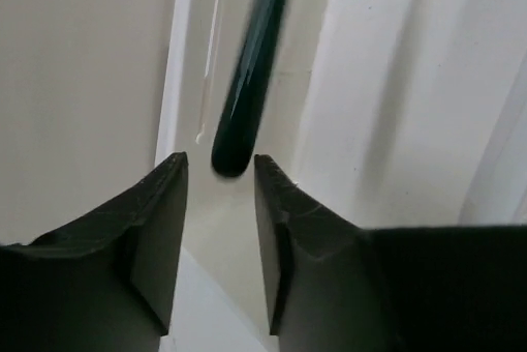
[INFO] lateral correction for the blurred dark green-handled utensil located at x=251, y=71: right
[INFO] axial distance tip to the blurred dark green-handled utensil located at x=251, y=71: 0.017 m
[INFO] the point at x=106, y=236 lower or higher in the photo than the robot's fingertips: lower
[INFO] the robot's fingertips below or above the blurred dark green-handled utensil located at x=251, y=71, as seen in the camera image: below
